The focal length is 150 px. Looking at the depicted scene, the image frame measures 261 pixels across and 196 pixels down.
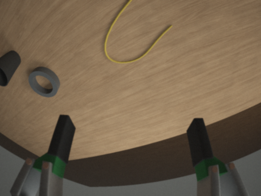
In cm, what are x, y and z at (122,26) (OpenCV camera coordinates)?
(-1.9, -16.4, 30.7)

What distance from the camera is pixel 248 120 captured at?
1.739 meters

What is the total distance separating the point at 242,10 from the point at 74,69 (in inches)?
19.19

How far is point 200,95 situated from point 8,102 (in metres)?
0.800

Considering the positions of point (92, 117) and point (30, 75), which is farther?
point (92, 117)

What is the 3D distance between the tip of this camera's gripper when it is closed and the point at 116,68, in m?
0.298

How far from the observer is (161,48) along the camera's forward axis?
1.137 ft

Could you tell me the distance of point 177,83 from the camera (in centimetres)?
42.6

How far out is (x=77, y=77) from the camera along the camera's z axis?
1.362ft

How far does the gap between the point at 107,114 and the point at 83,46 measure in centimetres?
27.7

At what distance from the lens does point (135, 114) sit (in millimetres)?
531

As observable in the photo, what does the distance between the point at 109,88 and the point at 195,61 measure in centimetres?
26.5

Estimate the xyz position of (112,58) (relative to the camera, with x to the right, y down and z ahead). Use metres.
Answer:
(-0.049, -0.104, 0.369)

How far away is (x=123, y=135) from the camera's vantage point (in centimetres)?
64.5

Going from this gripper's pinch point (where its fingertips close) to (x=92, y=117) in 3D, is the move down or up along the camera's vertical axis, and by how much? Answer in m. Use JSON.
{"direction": "down", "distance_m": 0.052}

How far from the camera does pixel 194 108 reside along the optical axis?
0.504m

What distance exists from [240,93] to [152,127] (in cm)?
38.7

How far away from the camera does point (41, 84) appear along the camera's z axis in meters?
0.434

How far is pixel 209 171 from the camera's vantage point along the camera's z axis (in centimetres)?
7.6

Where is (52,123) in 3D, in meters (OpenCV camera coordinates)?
(-0.360, 0.119, 0.600)

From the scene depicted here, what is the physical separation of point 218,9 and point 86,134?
0.687 meters

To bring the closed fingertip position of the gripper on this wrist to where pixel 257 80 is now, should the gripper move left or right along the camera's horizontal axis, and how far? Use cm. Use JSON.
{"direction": "right", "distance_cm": 47.0}

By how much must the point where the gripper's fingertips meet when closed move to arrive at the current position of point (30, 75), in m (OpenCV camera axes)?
(-0.309, -0.091, 0.261)
